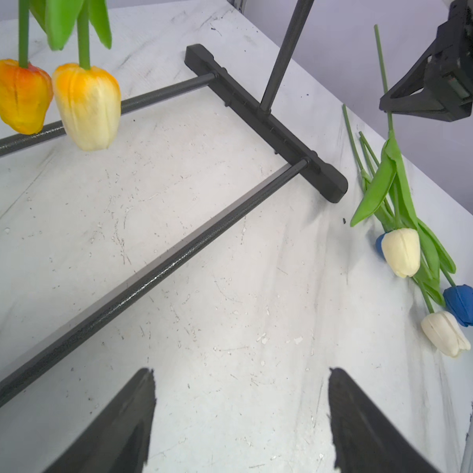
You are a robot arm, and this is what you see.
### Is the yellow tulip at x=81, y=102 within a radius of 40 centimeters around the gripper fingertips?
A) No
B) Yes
B

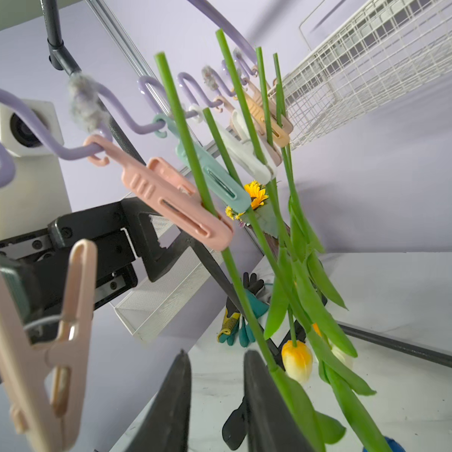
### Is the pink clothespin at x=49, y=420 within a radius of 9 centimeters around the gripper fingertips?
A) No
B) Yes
B

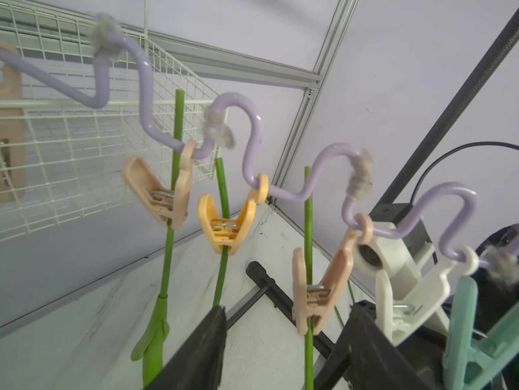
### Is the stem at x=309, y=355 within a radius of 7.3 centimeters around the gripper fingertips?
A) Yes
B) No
A

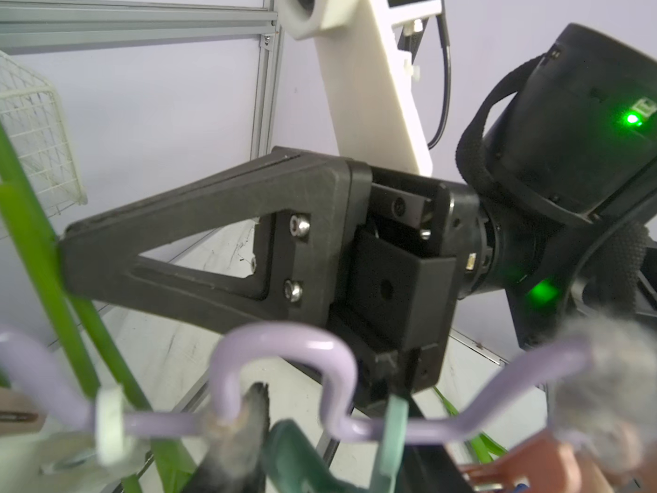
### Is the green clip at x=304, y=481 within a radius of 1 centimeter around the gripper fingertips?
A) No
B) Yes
A

